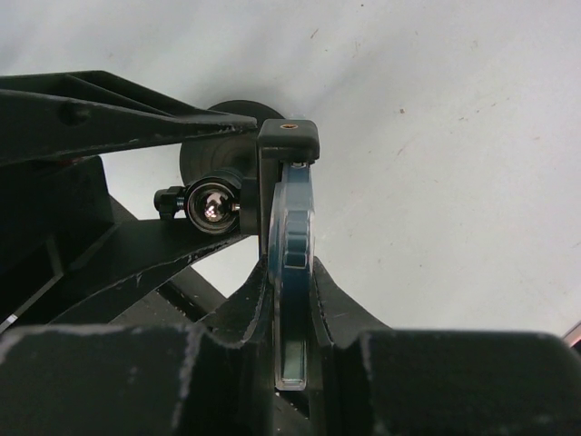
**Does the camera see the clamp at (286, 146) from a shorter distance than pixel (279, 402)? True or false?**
true

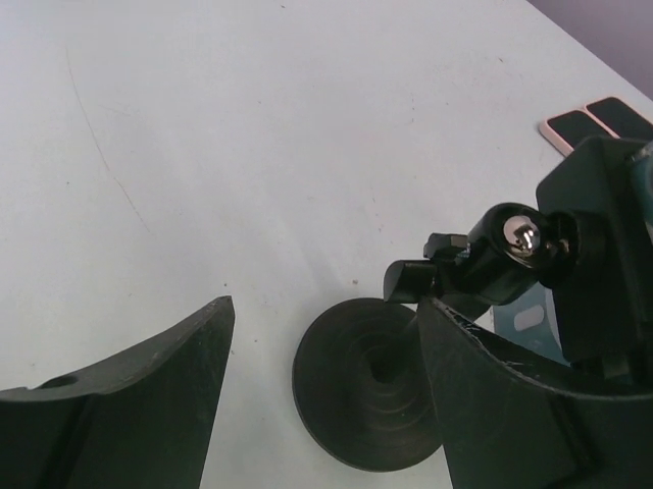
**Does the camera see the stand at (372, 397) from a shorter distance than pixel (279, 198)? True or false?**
true

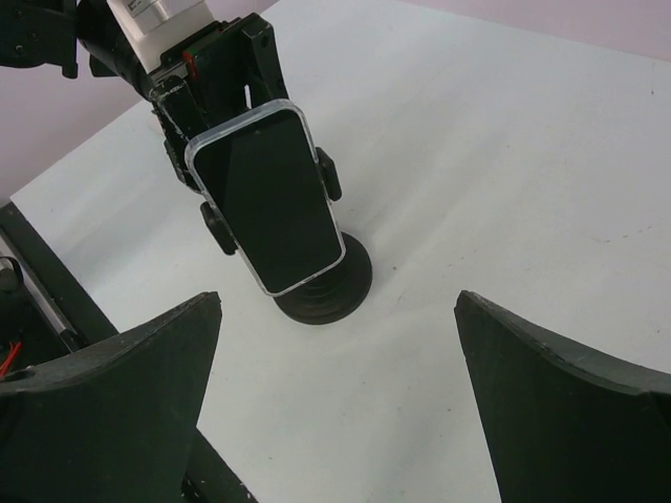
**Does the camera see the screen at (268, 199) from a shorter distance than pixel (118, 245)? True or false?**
true

